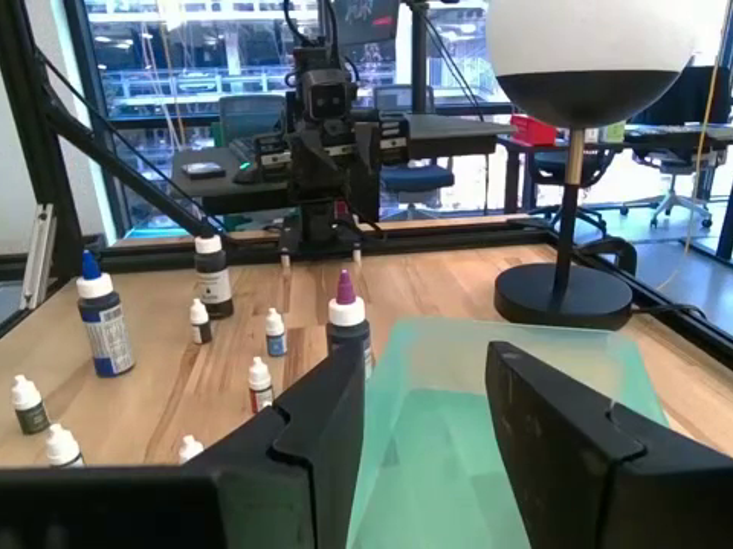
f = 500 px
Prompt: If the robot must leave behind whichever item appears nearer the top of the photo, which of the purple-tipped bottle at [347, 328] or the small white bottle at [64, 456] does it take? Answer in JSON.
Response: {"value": "the small white bottle"}

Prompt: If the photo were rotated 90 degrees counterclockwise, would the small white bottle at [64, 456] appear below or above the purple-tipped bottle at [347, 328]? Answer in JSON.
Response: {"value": "below"}

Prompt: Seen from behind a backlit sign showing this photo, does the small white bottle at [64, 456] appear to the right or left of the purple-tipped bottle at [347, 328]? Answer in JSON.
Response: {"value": "right"}

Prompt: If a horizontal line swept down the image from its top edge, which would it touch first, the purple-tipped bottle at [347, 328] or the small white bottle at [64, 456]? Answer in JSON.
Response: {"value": "the purple-tipped bottle"}

